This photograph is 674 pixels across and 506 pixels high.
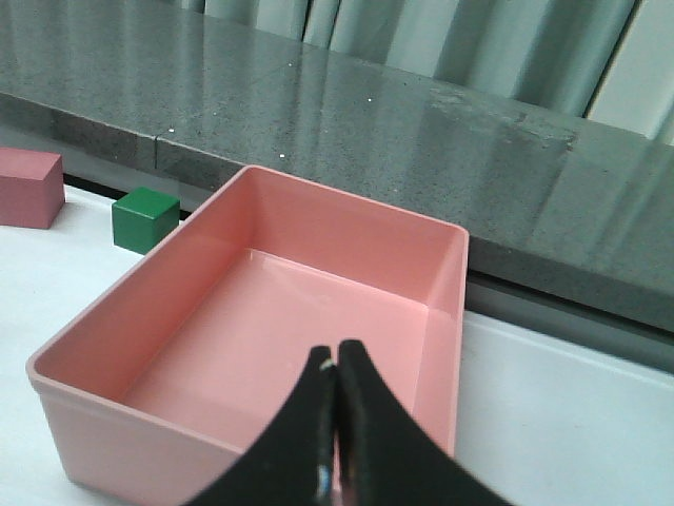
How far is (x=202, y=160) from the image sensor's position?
56.1cm

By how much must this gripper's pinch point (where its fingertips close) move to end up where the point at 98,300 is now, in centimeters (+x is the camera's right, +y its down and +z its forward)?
(-15.7, 0.6, 21.7)

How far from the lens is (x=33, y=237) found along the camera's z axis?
53.7 centimetres

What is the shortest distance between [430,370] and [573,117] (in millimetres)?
779

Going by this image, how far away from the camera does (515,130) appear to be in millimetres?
866

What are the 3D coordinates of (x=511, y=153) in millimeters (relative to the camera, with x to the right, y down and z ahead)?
(251, -131, 764)

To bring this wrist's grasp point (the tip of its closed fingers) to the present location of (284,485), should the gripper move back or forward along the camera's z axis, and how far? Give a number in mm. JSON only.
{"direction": "back", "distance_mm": 53}

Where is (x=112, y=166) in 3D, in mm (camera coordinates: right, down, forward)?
(-264, -87, 597)

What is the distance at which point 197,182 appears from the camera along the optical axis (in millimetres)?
578

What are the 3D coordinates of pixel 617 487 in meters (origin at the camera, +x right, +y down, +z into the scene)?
(0.220, 0.195, 0.413)

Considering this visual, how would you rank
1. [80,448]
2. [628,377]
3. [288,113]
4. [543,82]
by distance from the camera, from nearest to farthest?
[80,448], [628,377], [288,113], [543,82]

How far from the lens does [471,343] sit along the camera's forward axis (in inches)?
20.79

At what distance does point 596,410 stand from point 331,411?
47.8 cm

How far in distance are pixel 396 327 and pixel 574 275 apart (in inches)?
7.20

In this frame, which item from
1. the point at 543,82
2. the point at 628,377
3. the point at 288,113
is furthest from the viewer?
the point at 543,82

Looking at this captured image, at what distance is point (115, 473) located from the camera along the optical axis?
0.312 metres

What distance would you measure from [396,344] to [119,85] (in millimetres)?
495

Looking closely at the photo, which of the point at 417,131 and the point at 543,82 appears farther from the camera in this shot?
the point at 543,82

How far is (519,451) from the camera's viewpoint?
42.5 cm

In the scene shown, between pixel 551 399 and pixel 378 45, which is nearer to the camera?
pixel 551 399

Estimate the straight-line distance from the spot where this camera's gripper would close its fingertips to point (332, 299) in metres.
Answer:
0.415

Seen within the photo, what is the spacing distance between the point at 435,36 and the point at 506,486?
909mm

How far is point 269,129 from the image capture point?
659mm

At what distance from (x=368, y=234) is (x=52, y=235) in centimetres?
33.1

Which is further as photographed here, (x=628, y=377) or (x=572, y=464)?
(x=628, y=377)

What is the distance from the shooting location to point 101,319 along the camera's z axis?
1.115ft

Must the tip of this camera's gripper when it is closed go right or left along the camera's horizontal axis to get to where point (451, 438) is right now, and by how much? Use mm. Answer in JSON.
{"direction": "right", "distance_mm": 61}
